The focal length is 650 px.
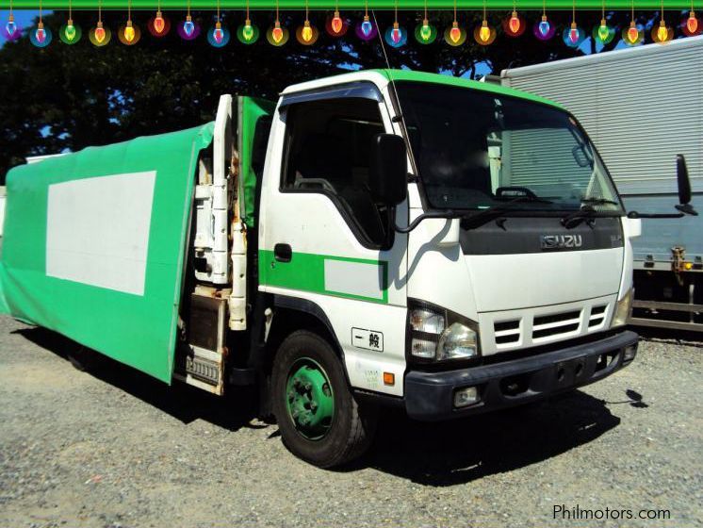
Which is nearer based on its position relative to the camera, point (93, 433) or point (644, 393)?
point (93, 433)

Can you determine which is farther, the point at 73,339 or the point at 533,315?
the point at 73,339

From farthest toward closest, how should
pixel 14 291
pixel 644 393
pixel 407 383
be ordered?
pixel 14 291, pixel 644 393, pixel 407 383

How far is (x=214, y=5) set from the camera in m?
8.88

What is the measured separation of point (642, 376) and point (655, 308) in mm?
1651

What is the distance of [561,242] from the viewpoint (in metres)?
4.03

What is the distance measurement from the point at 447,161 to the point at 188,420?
314 centimetres

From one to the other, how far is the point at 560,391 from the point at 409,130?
182 centimetres

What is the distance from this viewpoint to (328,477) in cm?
424

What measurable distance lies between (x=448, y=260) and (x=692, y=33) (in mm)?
6823

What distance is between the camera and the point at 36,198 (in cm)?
757

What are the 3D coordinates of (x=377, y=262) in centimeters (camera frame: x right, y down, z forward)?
(15, -1, 380)

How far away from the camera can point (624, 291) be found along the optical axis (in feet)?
15.1

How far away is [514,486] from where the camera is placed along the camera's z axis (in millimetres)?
4074

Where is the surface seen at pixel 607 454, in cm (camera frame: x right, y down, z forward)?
(180, 134, 457)

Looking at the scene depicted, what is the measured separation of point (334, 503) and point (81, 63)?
17.7 meters

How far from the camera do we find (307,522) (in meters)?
3.65

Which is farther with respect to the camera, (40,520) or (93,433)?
(93,433)

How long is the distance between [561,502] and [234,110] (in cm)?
339

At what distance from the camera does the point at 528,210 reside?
399 centimetres

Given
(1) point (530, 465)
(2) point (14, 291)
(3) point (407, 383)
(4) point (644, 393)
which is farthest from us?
(2) point (14, 291)

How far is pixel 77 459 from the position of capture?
463 centimetres

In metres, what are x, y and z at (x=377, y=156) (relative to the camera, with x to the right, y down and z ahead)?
(0.14, -0.57, 3.42)
